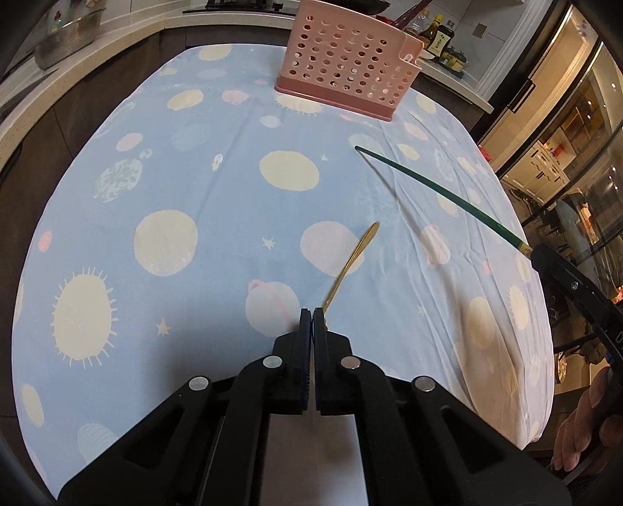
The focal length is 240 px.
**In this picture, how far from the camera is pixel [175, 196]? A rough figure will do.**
16 centimetres

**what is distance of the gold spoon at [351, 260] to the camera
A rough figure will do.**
18 centimetres

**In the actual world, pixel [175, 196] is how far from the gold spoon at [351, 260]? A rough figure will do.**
15 centimetres

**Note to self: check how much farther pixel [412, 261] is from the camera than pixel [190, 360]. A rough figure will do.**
8 centimetres

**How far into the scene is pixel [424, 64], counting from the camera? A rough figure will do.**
59 centimetres

